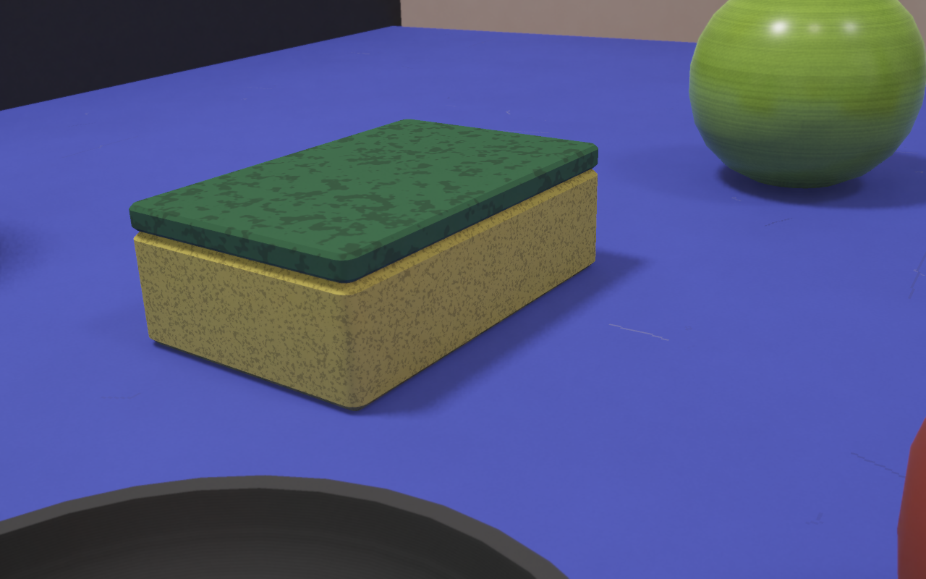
Euclidean the spot at pixel <72, 509>–the sponge at <364, 253> (cm)	8
the sponge at <364, 253> z-depth (cm)	19
sensor-to-spot at pixel <307, 306> distance (cm)	20
lens-to-spot at pixel <282, 310> distance (cm)	20
